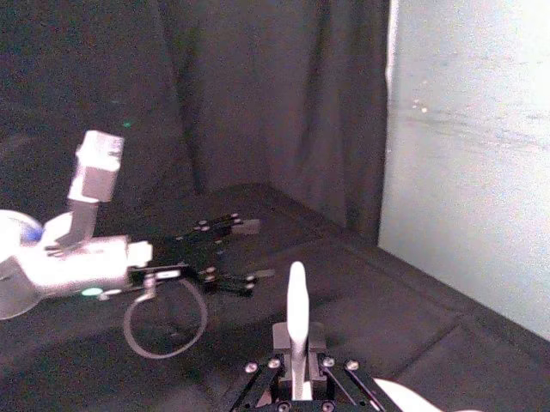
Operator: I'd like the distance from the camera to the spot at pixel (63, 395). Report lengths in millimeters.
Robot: 352
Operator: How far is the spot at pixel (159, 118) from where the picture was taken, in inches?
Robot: 28.9
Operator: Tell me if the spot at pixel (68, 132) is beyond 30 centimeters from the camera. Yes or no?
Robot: Yes
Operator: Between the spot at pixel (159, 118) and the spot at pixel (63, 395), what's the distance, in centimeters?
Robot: 54.7
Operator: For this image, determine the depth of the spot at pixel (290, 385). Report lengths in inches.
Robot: 4.9
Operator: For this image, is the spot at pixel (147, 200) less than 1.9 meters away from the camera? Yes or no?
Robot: Yes
